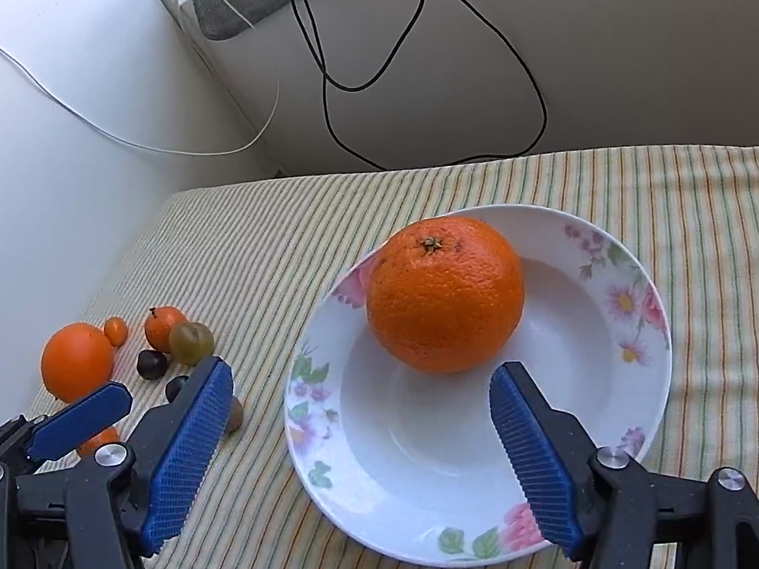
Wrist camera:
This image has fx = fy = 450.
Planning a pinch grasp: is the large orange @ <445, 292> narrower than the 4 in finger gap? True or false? True.
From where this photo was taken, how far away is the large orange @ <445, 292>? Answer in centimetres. Around 17.6 cm.
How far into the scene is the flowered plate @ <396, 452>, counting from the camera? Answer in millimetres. Around 191 mm.
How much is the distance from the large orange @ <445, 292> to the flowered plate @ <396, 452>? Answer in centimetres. Around 8.0 cm.
